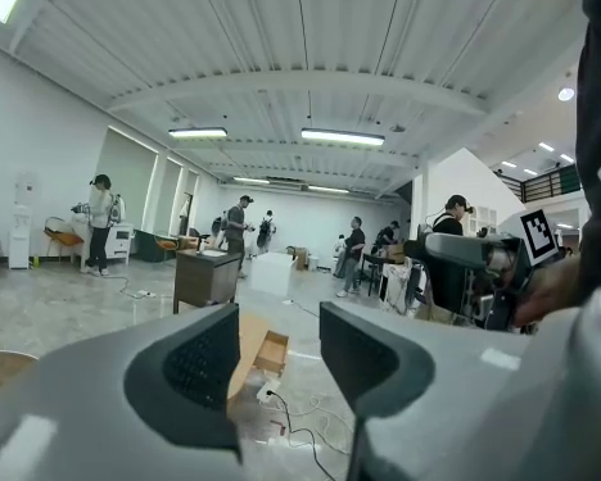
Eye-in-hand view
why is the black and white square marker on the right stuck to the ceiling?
It isn't on the ceiling, it's on the device being held at the right side of the view.
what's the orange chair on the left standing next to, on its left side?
It's next to a white water dispenser by the wall.
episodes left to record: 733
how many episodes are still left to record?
There are 733 episodes left to record.
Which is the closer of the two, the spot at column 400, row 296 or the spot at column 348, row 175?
the spot at column 400, row 296
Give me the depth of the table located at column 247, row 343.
roughly 3.6ft
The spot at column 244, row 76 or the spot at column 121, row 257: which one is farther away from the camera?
the spot at column 121, row 257
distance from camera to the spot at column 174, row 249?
roughly 11.2ft
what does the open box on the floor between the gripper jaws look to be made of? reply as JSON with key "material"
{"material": "cardboard"}
